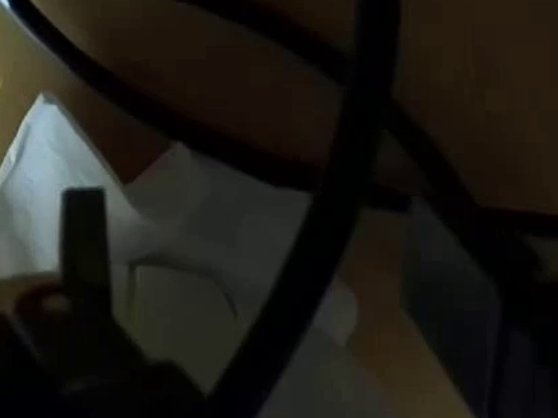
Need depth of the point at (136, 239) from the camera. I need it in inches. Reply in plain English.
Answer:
Seen from the camera, the point at (136, 239) lies at a depth of 11.5 inches.
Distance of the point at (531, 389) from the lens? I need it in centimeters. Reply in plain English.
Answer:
The point at (531, 389) lies at roughly 12.1 centimeters from the camera.
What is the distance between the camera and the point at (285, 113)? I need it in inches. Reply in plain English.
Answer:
The point at (285, 113) appears at a camera distance of 12.5 inches.
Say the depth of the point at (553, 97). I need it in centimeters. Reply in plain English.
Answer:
Measured from the camera, the point at (553, 97) is 32.5 centimeters away.
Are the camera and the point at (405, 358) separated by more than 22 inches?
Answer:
No.
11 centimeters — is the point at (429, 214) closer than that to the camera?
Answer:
No.
